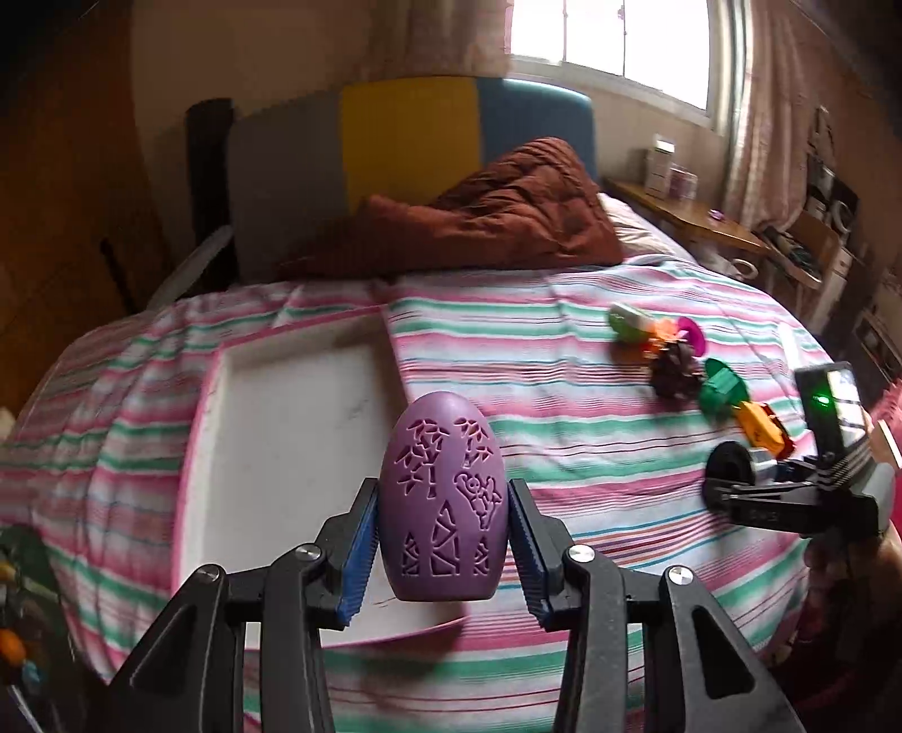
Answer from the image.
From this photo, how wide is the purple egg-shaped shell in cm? 3.9
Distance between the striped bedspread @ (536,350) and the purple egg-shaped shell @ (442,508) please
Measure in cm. 28.7
